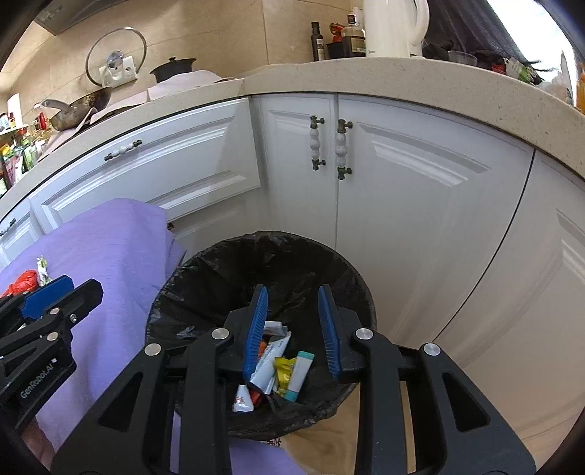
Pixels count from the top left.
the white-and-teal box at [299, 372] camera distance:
0.253 m
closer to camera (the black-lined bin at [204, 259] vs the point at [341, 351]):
The point at [341, 351]
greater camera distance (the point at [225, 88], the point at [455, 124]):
The point at [225, 88]
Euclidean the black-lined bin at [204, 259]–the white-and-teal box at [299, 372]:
0.209 m
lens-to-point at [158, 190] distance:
0.569 m
